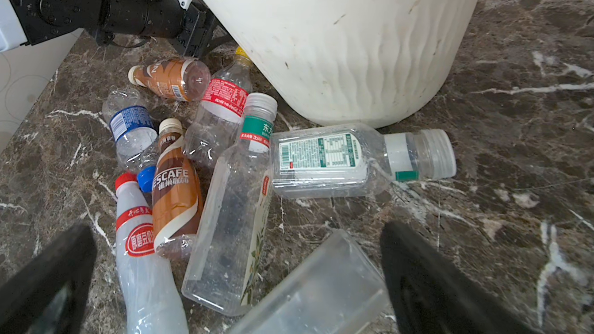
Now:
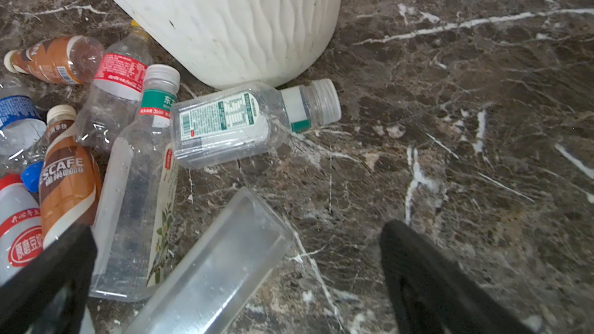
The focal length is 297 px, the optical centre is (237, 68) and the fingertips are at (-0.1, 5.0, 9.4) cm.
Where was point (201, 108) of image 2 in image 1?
[300, 141]
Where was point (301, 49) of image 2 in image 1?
[411, 95]
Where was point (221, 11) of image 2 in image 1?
[338, 59]
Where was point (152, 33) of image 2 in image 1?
[262, 68]
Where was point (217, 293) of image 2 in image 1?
[310, 332]
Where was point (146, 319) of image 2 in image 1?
out of view
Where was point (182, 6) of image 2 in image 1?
[302, 52]
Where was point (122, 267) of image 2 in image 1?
[214, 278]
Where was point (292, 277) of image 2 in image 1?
out of view
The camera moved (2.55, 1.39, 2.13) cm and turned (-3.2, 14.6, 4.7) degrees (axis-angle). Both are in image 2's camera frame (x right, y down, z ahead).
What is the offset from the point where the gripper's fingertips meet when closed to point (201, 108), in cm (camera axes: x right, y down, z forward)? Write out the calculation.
Match in image 1: (300, 141)
Lens distortion: small
Corrected for the turn = (300, 141) rotated by (3.2, -14.6, -4.7) degrees = (228, 120)
Parallax in x = 228 - 201 = 27 px
Pixels from centre = 228 - 237 = -9 px
Depth = (focal length * move right - pixels from centre * move ahead) / parallax = (297 * 2.55 - (-9) * 2.13) / 27 = (757.35 - (-19.17)) / 27 = 776.52 / 27 = 28.8 cm
Right of the camera ≈ -3.5 cm
Down from the camera ≈ 3.6 cm
From the fingertips = (right, down, depth) - fingertips = (-3.5, 3.6, 28.8) - (-0.1, 5.0, 9.4) = (-3.4, -1.4, 19.4) cm
Between the fingers? no
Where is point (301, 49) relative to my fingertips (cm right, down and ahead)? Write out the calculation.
Match in image 1: (411, 95)
Lens distortion: small
Corrected for the turn = (411, 95) rotated by (3.2, -14.6, -4.7) degrees = (321, 66)
Parallax in x = 321 - 301 = 20 px
Pixels from centre = 321 - 237 = 84 px
Depth = (focal length * move right - pixels from centre * move ahead) / parallax = (297 * 2.55 - 84 * 2.13) / 20 = (757.35 - 178.92) / 20 = 578.43 / 20 = 28.9 cm
Right of the camera ≈ 6.3 cm
Down from the camera ≈ -1.7 cm
From the fingertips = (right, down, depth) - fingertips = (6.3, -1.7, 28.9) - (-0.1, 5.0, 9.4) = (6.4, -6.7, 19.5) cm
Between the fingers? no
